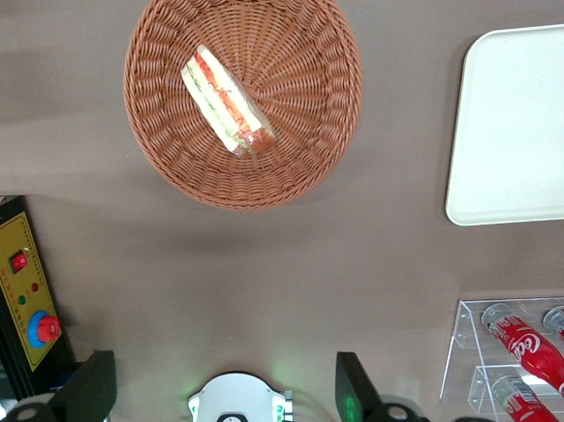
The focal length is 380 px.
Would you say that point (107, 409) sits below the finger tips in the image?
yes
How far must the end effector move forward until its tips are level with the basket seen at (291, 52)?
about 36 centimetres
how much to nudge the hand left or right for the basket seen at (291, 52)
right 6 centimetres
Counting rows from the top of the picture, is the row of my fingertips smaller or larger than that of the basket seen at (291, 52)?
larger
